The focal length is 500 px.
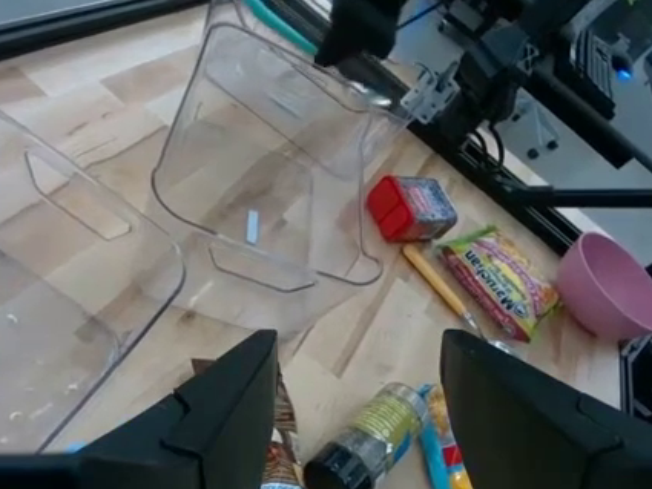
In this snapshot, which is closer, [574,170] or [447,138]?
[447,138]

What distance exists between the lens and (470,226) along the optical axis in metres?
0.662

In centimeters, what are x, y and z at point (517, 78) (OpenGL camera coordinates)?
(24.6, 21.2, -64.7)

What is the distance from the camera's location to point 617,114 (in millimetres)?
1100

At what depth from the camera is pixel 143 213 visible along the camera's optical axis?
1.354ft

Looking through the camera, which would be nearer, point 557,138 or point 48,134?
point 48,134

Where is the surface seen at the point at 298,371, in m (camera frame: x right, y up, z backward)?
(-0.022, -0.103, -0.396)

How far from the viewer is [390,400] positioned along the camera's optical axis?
0.374m

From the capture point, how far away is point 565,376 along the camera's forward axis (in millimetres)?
570

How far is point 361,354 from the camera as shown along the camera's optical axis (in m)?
0.439

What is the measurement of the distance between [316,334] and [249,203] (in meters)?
0.147

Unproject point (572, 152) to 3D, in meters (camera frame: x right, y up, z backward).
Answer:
(1.583, 0.588, -3.219)

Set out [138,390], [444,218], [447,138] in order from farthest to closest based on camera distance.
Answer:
[447,138] → [444,218] → [138,390]

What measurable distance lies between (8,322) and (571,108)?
1.106 m

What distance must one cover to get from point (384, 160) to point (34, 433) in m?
0.497

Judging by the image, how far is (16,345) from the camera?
30.4cm

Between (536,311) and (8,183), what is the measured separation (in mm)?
522

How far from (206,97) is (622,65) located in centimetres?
133.3

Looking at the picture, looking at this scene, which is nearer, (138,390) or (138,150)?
(138,390)

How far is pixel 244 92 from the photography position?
583mm

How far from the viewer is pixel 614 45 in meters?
1.493

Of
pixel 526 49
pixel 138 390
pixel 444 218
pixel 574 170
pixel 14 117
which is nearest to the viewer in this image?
pixel 138 390

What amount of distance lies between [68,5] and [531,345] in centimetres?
62.6
